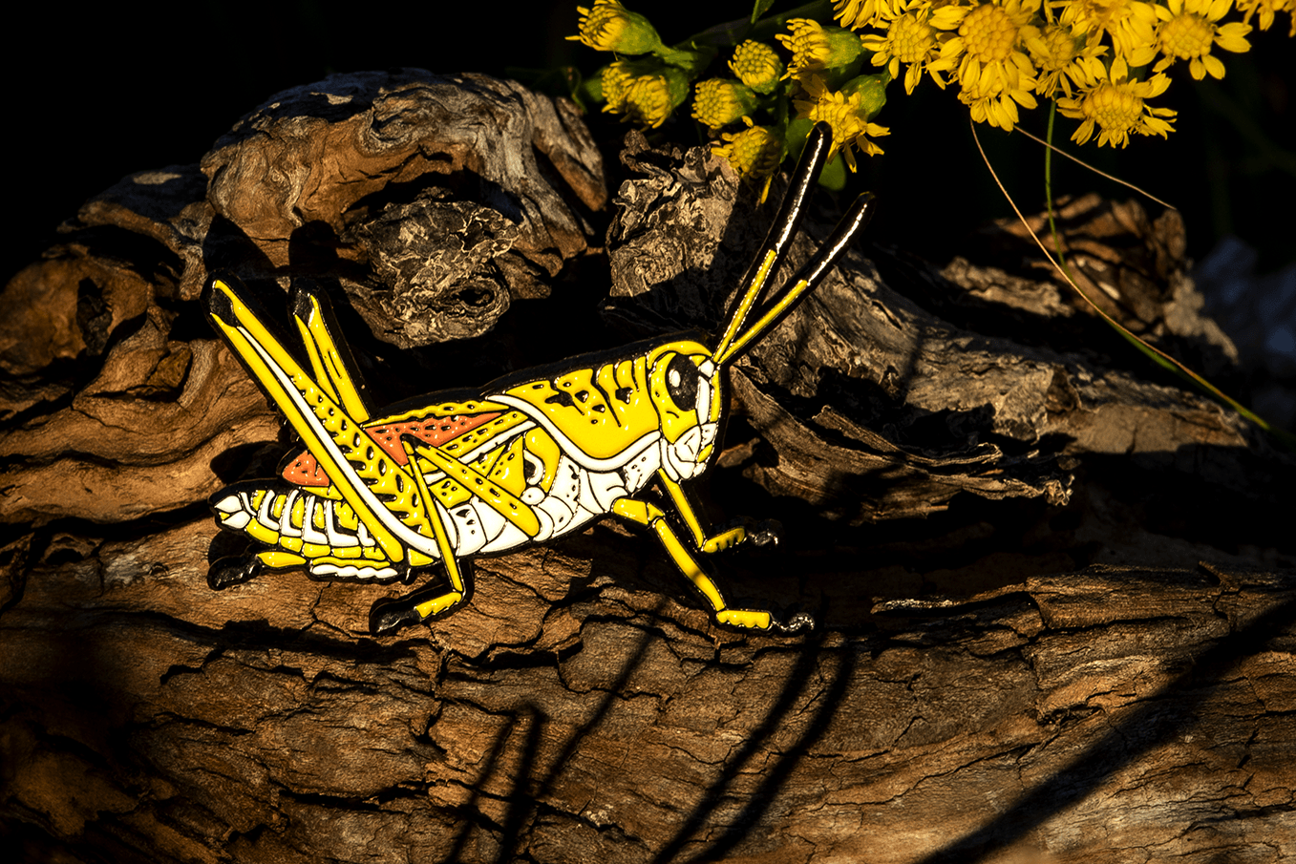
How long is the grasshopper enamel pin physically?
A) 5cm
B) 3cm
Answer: A)
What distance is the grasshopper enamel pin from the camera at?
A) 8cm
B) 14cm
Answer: A)
